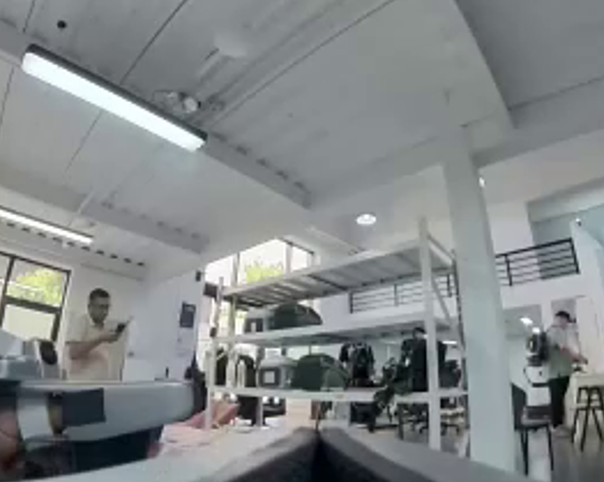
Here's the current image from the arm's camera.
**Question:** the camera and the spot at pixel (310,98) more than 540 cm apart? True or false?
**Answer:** false

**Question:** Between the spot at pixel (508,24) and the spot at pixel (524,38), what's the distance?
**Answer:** About 17 cm apart.

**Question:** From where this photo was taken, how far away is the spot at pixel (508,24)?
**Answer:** 171 cm, roughly.

